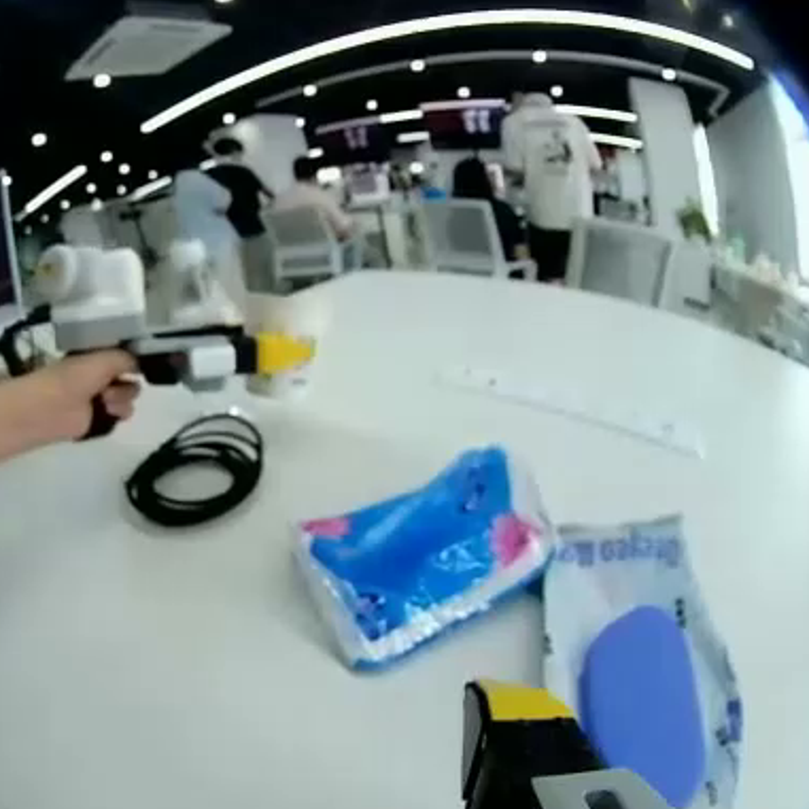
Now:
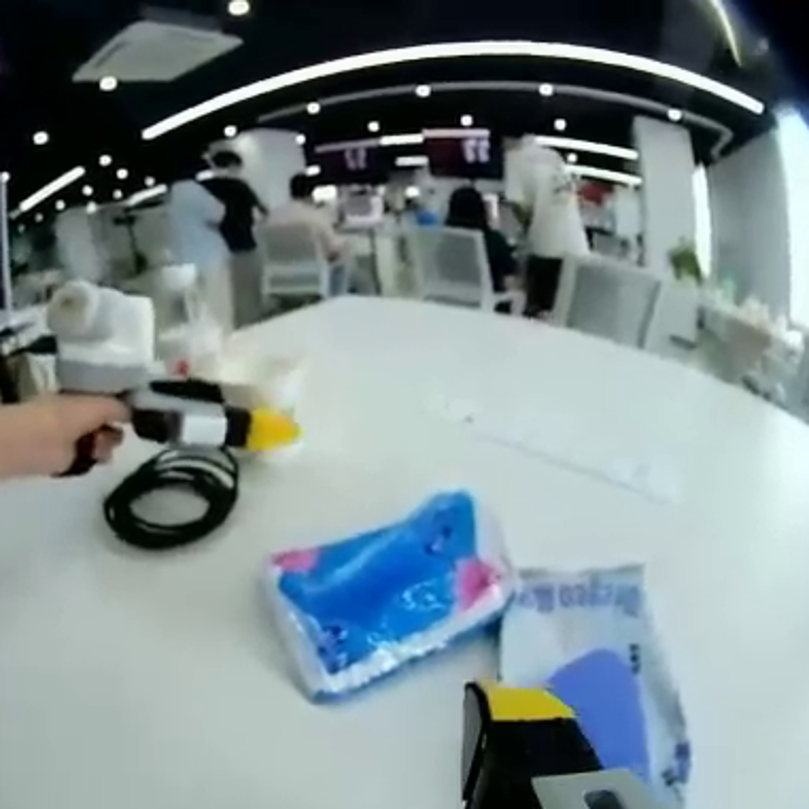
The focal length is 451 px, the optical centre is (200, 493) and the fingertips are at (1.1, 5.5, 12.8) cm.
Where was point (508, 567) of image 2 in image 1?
[546, 523]
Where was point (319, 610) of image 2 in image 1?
[354, 576]
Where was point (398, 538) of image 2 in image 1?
[429, 498]
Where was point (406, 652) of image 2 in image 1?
[448, 615]
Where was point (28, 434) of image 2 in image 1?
[40, 401]
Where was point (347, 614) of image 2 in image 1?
[382, 580]
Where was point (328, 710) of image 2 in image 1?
[368, 679]
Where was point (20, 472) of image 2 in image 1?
[37, 443]
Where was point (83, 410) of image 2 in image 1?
[90, 369]
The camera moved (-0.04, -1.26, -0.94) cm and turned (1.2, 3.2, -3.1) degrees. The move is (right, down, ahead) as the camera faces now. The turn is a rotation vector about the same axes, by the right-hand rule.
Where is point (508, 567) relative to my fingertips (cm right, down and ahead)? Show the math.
Same point in image 1: (546, 523)
Lens distortion: too large to triangulate
Depth ~ 21.1 cm
Right of the camera ~ 17.5 cm
Down from the camera ~ 4.2 cm
Offset = (right, down, depth) - fingertips = (17.5, 4.2, 21.1) - (1.1, 5.5, 12.8) = (16.4, -1.3, 8.3) cm
Between the fingers? no
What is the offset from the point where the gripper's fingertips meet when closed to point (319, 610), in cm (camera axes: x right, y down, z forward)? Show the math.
Same point in image 1: (354, 576)
Lens distortion: too large to triangulate
Depth ~ 21.9 cm
Right of the camera ~ 6.1 cm
Down from the camera ~ 6.0 cm
Offset = (right, down, depth) - fingertips = (6.1, 6.0, 21.9) - (1.1, 5.5, 12.8) = (5.0, 0.5, 9.1) cm
Between the fingers? no
